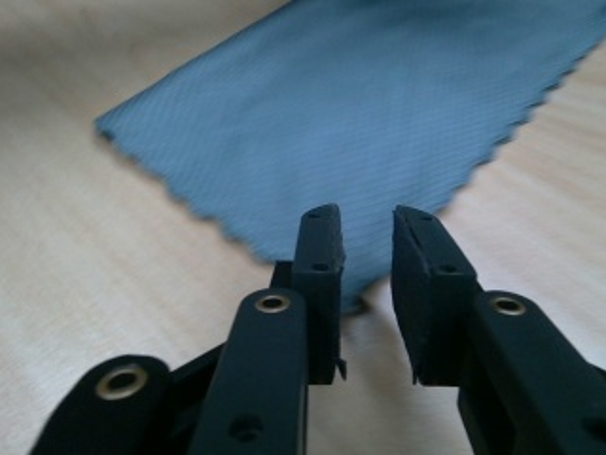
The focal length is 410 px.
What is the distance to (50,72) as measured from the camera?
0.621 feet

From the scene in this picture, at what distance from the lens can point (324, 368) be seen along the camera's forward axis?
7.9 centimetres

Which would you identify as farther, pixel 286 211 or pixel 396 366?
pixel 286 211

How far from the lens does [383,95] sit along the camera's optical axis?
16.7 cm

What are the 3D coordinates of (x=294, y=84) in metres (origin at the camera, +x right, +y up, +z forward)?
(-0.003, 0.060, 0.174)

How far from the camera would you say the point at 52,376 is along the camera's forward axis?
11.5 centimetres

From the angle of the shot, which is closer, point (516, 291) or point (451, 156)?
point (516, 291)

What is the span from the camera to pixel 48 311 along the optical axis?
12.6cm

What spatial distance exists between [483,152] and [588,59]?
79 millimetres

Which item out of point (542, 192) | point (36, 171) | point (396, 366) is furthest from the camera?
point (36, 171)

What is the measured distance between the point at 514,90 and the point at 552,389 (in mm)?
148

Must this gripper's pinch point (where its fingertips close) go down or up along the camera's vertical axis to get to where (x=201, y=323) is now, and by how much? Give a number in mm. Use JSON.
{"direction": "down", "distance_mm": 21}

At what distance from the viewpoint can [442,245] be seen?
0.257ft

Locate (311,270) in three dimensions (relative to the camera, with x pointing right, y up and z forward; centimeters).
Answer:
(0.2, -0.8, 7.5)

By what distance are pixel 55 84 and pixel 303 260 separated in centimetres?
16.6

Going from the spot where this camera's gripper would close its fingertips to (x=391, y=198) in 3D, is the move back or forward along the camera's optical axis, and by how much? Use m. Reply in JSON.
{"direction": "forward", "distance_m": 0.027}

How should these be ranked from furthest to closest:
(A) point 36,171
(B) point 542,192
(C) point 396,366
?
(A) point 36,171
(B) point 542,192
(C) point 396,366

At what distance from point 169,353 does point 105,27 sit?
0.171m

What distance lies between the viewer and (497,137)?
0.150 meters

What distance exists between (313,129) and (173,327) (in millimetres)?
87

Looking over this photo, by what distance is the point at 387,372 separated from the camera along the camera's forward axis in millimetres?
108

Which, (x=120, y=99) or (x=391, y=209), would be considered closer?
(x=391, y=209)

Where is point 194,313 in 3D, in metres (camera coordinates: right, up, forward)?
(-0.031, -0.025, 0.122)

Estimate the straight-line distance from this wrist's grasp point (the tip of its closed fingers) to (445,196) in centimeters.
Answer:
4.4

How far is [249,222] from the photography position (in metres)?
0.138

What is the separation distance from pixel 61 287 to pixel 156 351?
1.54 inches

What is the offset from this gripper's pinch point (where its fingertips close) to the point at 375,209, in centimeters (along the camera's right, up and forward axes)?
(0.8, 1.2, 2.5)
